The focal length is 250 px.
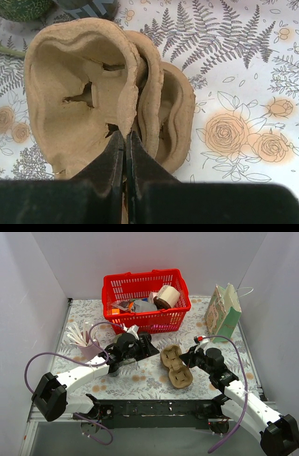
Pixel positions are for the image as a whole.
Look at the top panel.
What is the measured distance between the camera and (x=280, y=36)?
27.0 cm

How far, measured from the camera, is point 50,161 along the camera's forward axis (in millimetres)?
181

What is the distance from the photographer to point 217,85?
0.895ft

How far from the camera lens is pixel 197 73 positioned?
0.927ft

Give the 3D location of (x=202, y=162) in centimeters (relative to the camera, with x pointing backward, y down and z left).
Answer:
(-25.4, 4.9, -5.2)

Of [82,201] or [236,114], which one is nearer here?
[82,201]

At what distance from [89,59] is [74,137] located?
59mm

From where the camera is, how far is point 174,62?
0.961 ft

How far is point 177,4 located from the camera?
1.033ft

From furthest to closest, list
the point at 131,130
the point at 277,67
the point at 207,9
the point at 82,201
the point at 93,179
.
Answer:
the point at 207,9 > the point at 277,67 > the point at 131,130 > the point at 93,179 > the point at 82,201

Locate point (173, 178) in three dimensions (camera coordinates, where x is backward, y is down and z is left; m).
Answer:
(-0.082, 0.021, -0.007)

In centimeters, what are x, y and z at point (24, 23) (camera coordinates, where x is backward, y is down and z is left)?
(-38.1, -14.1, 19.9)

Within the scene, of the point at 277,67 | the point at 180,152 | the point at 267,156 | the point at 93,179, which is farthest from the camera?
the point at 277,67

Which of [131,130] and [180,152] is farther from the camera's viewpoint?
[180,152]

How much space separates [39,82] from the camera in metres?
0.17

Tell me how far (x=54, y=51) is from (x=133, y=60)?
0.07 metres

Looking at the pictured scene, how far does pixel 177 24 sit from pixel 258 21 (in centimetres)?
8.8

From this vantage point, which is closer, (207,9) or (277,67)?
(277,67)

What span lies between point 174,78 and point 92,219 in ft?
0.60

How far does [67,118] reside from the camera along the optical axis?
0.19 metres

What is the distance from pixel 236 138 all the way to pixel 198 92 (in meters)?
0.06

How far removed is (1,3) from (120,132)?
0.906 feet

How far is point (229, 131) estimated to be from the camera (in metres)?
0.26
